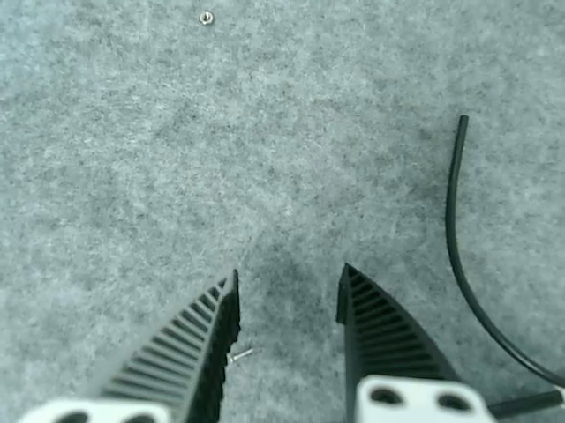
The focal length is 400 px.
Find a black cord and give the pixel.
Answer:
[453,248]

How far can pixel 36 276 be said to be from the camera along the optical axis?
0.149 m

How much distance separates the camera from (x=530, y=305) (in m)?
0.160

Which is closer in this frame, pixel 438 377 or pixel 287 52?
pixel 438 377

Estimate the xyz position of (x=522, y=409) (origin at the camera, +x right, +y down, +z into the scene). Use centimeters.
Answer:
(9.1, 7.5, 15.0)

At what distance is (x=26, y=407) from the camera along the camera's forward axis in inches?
5.61

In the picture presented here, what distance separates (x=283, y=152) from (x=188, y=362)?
9.7cm

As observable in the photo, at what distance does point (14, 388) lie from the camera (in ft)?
0.470

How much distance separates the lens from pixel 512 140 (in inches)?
6.65

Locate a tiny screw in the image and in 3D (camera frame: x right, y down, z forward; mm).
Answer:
(205, 16), at (-31, -81, 166)

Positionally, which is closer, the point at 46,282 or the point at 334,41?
the point at 46,282

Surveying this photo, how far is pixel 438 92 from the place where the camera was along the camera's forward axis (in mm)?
169

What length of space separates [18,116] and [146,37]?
5.9cm

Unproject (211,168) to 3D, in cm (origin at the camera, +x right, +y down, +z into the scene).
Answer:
(-2.8, -1.7, 15.8)

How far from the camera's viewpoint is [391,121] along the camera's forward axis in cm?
16.6

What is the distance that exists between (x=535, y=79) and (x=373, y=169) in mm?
84

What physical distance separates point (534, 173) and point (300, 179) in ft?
0.324

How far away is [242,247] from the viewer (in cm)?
15.5

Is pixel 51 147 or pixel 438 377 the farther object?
pixel 51 147
